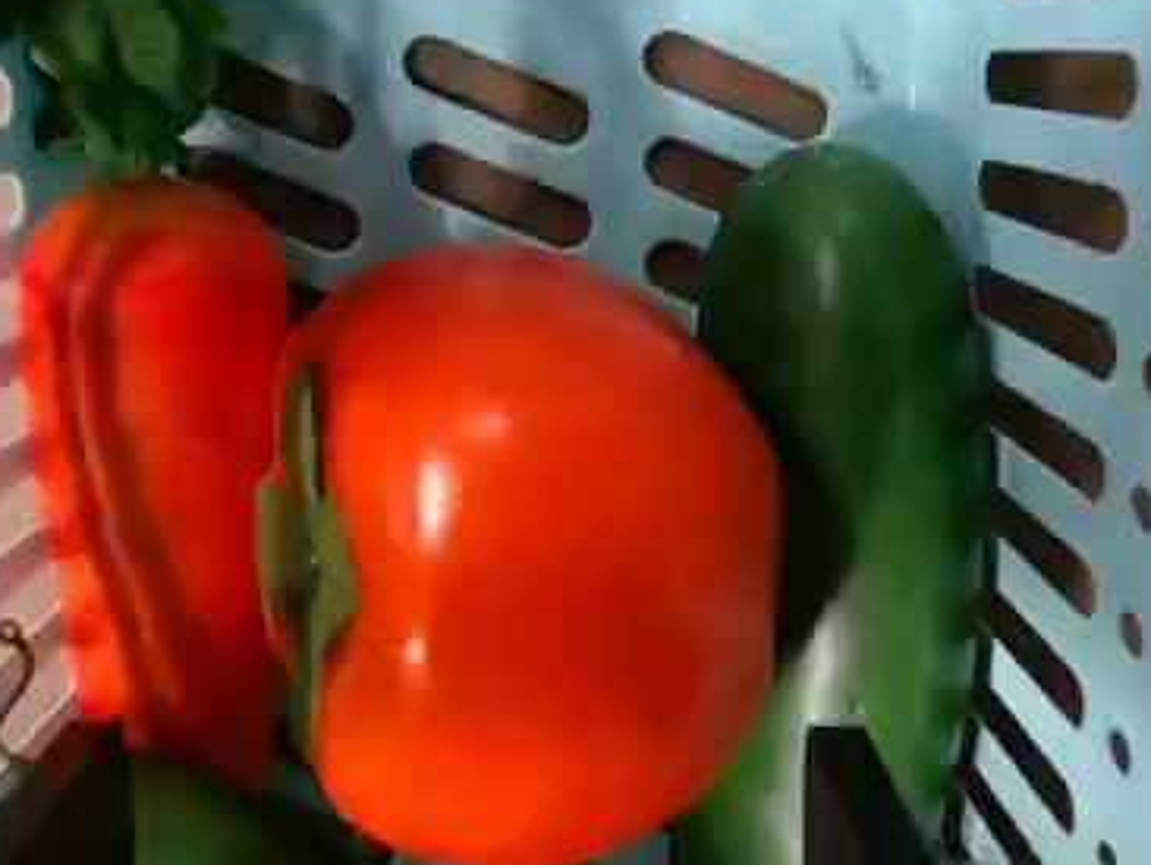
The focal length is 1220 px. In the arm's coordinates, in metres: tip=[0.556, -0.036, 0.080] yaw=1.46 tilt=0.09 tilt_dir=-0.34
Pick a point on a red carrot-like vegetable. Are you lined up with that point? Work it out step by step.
Red carrot-like vegetable: pixel (152, 470)
Where the gripper would land: (475, 743)
Error right in the image ≈ -0.052 m
Error up in the image ≈ 0.024 m
Image right, in the arm's axes = (cos(yaw), sin(yaw)) = (cos(1.46), sin(1.46)) = (0.111, 0.994)
Image up, in the arm's axes = (-sin(yaw), cos(yaw)) = (-0.994, 0.111)
Move = error right × image right + error up × image up = -0.052 × (0.111, 0.994) + 0.024 × (-0.994, 0.111) = (-0.030, -0.049) m
Goal = tip + move = (0.556, -0.036) + (-0.030, -0.049) = (0.526, -0.085) m
Length of the move = √((-0.030)² + (-0.049)²) = 0.057 m
Lined up (within 0.02 m)? 0.057 ≥ 0.02, so no
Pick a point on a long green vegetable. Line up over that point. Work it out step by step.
Long green vegetable: pixel (847, 498)
Where the gripper would land: (475, 743)
Error right in the image ≈ 0.054 m
Error up in the image ≈ 0.021 m
Image right, in the arm's axes = (cos(yaw), sin(yaw)) = (cos(1.46), sin(1.46)) = (0.111, 0.994)
Image up, in the arm's axes = (-sin(yaw), cos(yaw)) = (-0.994, 0.111)
Move = error right × image right + error up × image up = 0.054 × (0.111, 0.994) + 0.021 × (-0.994, 0.111) = (-0.015, 0.056) m
Goal = tip + move = (0.556, -0.036) + (-0.015, 0.056) = (0.541, 0.020) m
Length of the move = √((-0.015)² + 0.056²) = 0.058 m
Lined up to begin with (within 0.02 m)? 0.058 ≥ 0.02, so no
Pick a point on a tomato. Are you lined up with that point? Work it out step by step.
Tomato: pixel (533, 548)
Where the gripper would land: (475, 743)
Error right in the image ≈ 0.008 m
Error up in the image ≈ 0.027 m
Image right, in the arm's axes = (cos(yaw), sin(yaw)) = (cos(1.46), sin(1.46)) = (0.111, 0.994)
Image up, in the arm's axes = (-sin(yaw), cos(yaw)) = (-0.994, 0.111)
Move = error right × image right + error up × image up = 0.008 × (0.111, 0.994) + 0.027 × (-0.994, 0.111) = (-0.026, 0.011) m
Goal = tip + move = (0.556, -0.036) + (-0.026, 0.011) = (0.530, -0.025) m
Length of the move = √((-0.026)² + 0.011²) = 0.028 m
Lined up (within 0.02 m)? 0.028 ≥ 0.02, so no
